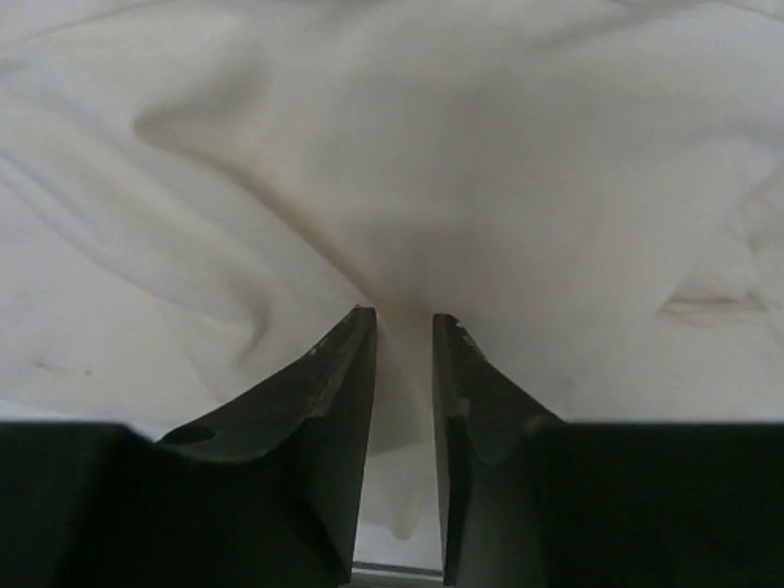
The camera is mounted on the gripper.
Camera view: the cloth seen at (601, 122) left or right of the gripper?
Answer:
Should be right.
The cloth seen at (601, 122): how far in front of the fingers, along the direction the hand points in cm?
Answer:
Close to 3.8 cm.
